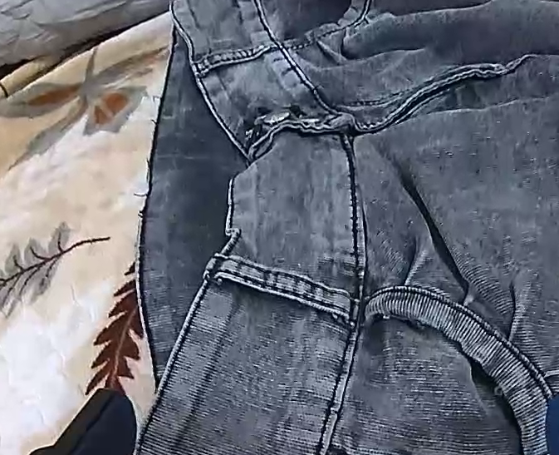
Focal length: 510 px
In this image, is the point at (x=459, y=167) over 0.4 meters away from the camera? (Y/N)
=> N
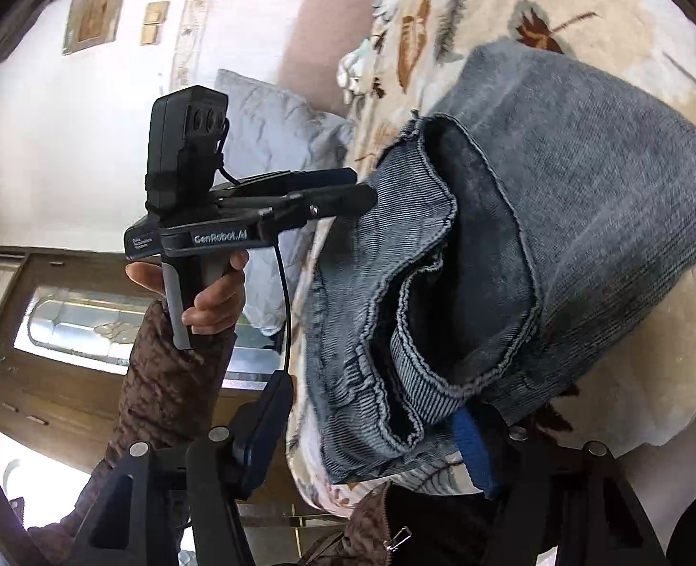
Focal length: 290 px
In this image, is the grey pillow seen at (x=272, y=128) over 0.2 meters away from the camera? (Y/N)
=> Y
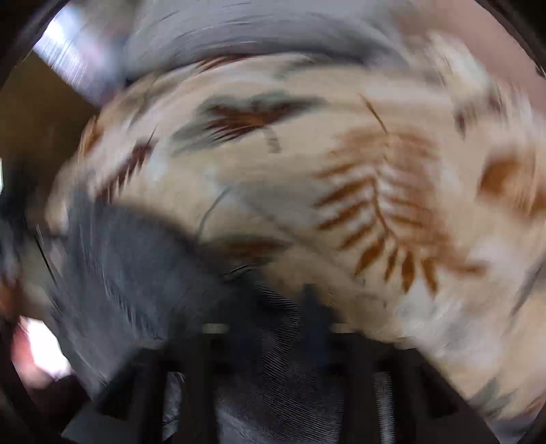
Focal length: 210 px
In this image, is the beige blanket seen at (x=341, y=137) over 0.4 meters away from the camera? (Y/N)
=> N
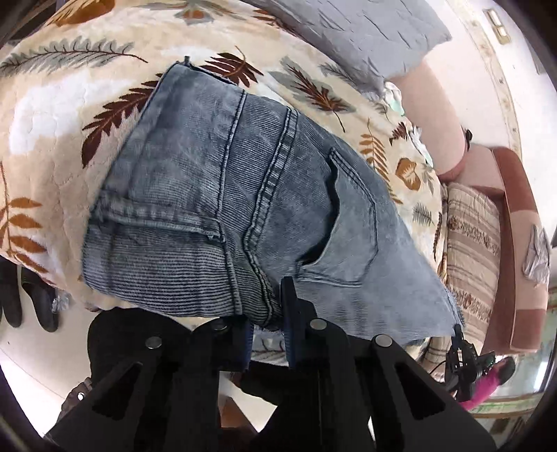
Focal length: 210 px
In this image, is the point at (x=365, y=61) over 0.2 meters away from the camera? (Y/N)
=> Y
